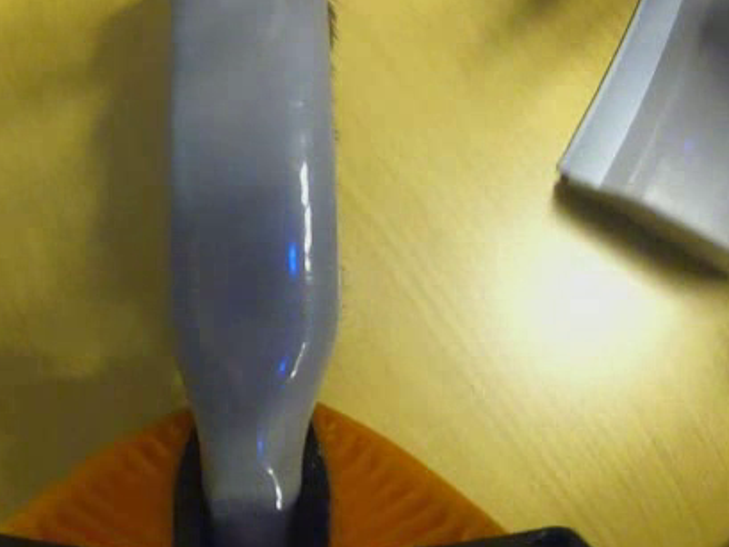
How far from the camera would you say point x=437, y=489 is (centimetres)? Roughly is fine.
about 11 centimetres
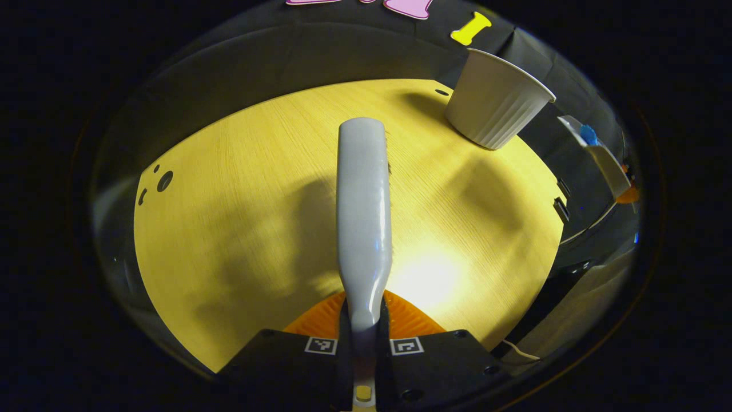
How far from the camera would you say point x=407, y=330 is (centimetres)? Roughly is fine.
about 9 centimetres
